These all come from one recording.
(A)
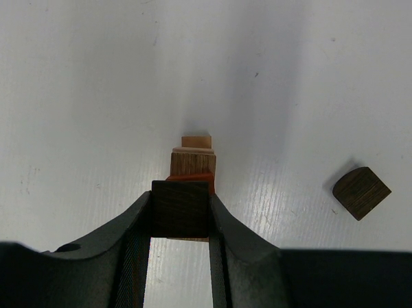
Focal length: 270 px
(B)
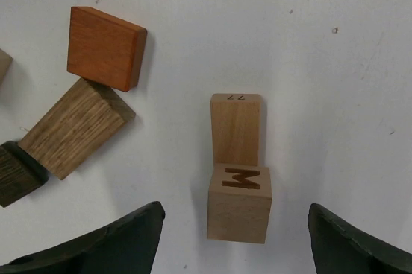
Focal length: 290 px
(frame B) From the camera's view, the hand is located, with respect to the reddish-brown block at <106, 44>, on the right.
